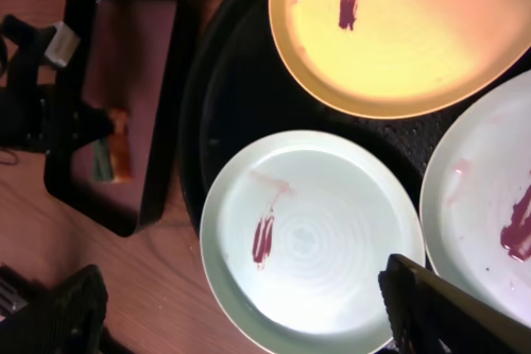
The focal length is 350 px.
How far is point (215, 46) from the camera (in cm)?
33.7
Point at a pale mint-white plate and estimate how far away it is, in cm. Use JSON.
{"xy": [309, 215], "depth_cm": 29.5}
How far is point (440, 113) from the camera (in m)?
0.24
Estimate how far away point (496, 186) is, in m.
0.23
